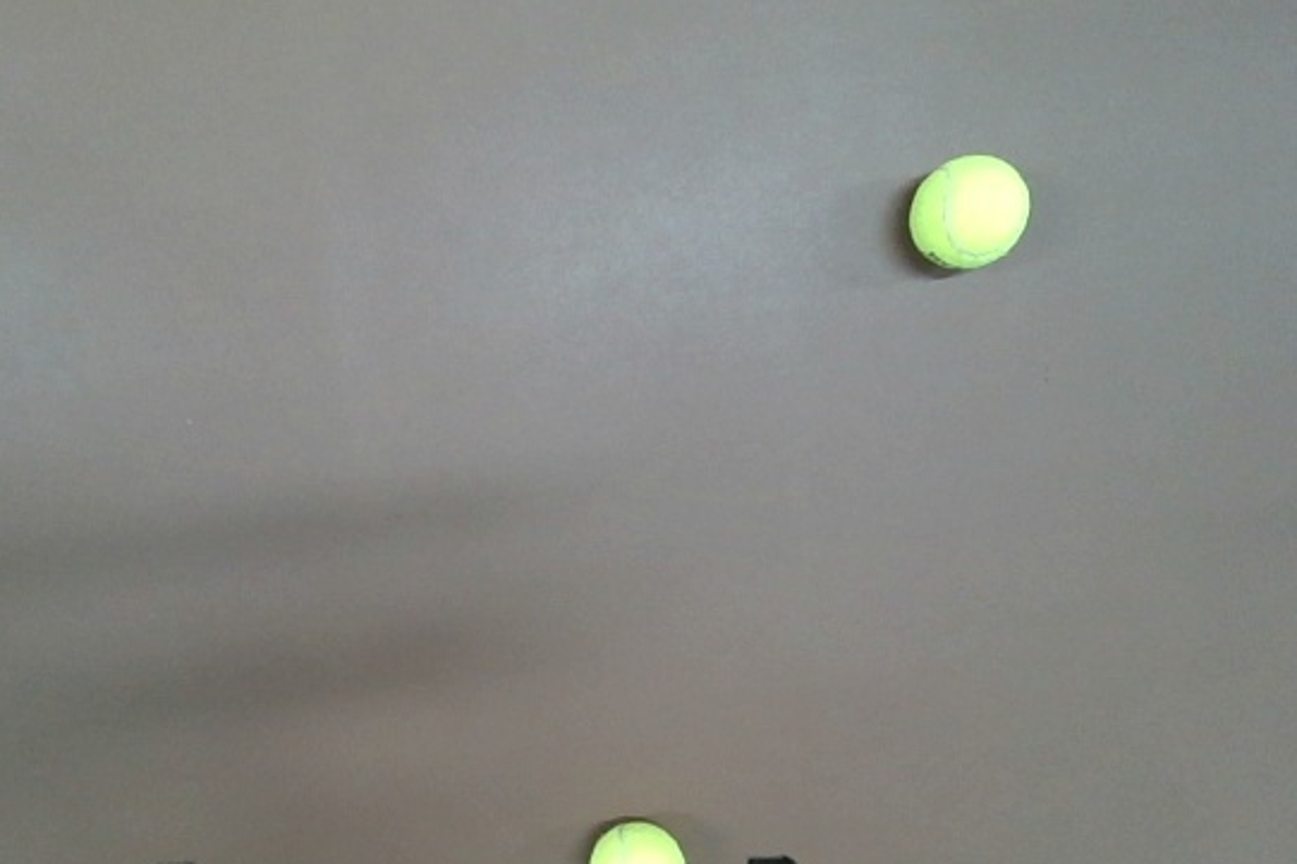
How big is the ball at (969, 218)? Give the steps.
Actual size ≈ 6.4 cm
Edge pixels: (969, 156), (969, 269)
Size in the image = 269 - 156 = 113 px
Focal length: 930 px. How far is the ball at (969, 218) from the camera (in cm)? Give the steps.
Depth = focal length * actual size / size in the image = 930 * 6.4 / 113 = 52.7 cm
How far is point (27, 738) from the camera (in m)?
0.675
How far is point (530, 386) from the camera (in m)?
0.617
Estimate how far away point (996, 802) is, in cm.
67.5
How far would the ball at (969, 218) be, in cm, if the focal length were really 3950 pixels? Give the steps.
Depth = focal length * actual size / size in the image = 3950 * 6.4 / 113 = 223.7 cm
